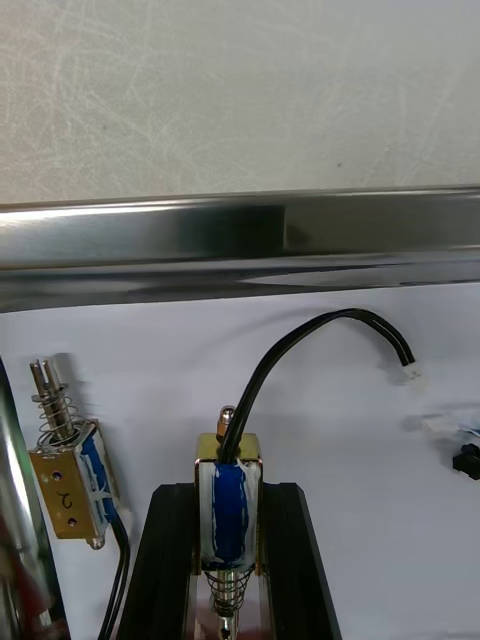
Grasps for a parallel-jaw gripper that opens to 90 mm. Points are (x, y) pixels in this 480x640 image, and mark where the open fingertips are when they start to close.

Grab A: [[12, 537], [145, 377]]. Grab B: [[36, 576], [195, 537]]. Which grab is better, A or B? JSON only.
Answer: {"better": "A", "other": "slips"}

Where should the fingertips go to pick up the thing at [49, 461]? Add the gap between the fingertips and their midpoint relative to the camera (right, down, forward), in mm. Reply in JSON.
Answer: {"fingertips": [[22, 484], [145, 464]], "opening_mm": 38, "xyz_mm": [-44, 49, 116]}

